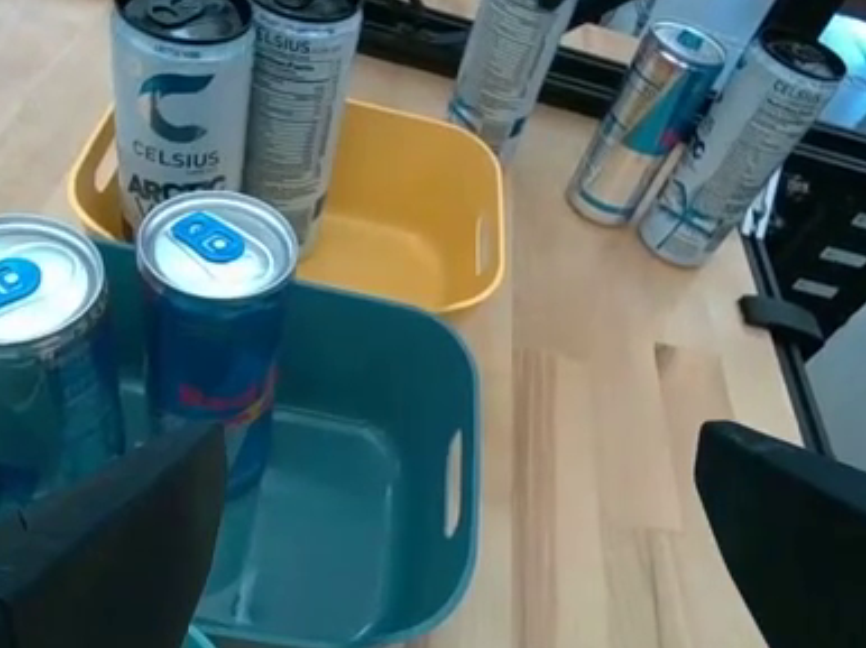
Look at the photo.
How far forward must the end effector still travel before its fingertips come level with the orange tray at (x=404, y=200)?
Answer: 35.5 cm
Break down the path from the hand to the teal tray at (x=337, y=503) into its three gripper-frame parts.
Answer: left 4.4 cm, then down 13.7 cm, then forward 19.3 cm
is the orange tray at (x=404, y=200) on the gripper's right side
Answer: nope
